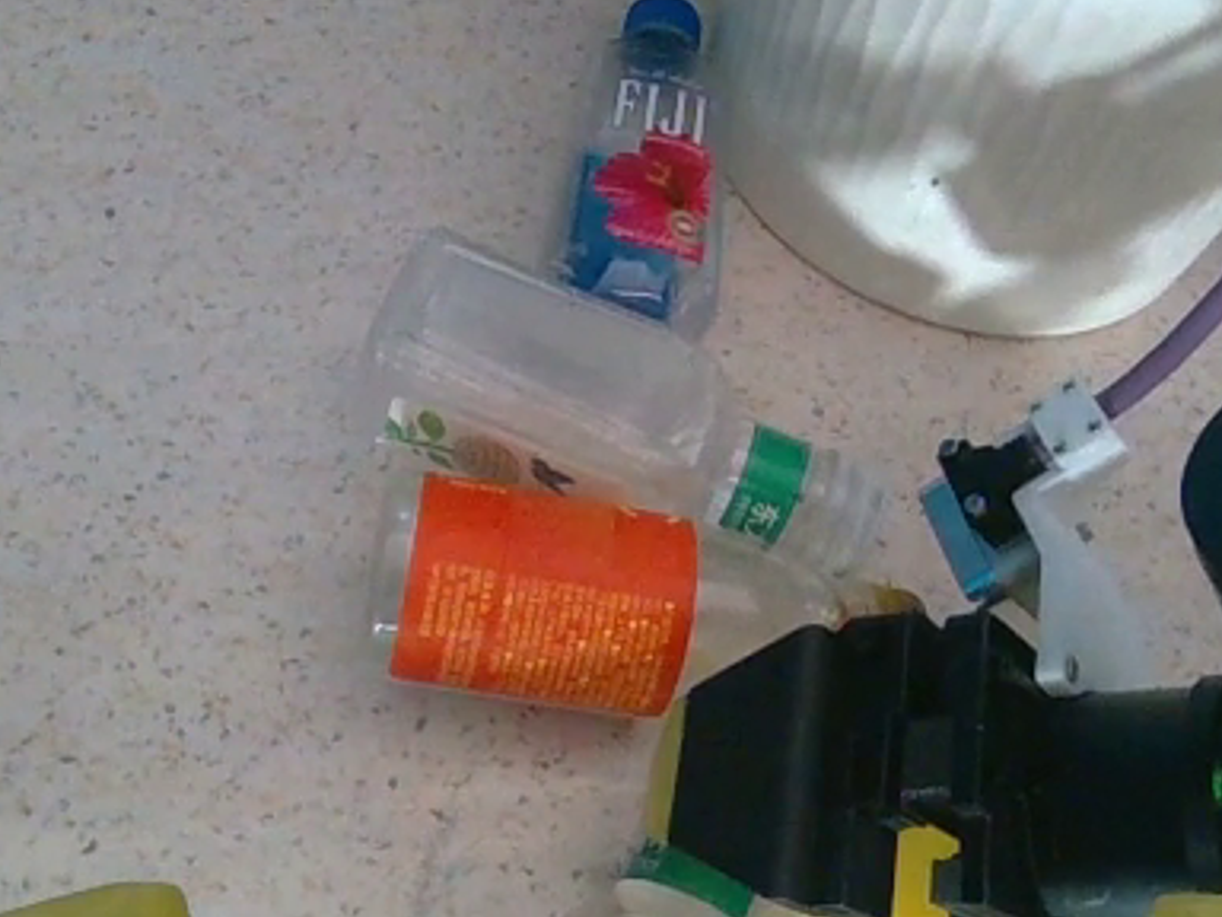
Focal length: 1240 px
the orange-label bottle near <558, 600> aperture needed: 7.4 cm
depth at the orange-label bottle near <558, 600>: 31.9 cm
